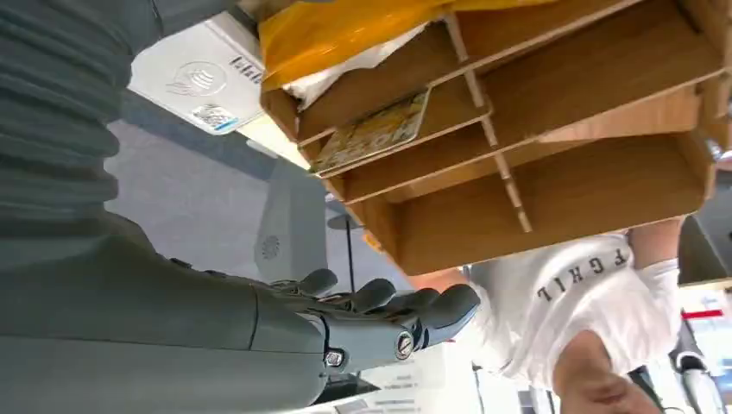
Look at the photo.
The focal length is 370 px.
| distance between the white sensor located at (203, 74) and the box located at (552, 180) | 241 mm |
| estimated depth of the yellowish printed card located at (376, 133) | 171 mm |
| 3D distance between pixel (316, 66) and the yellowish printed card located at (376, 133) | 52 mm |
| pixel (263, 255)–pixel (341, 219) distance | 1259 mm |
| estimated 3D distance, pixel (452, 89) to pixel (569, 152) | 114 mm |
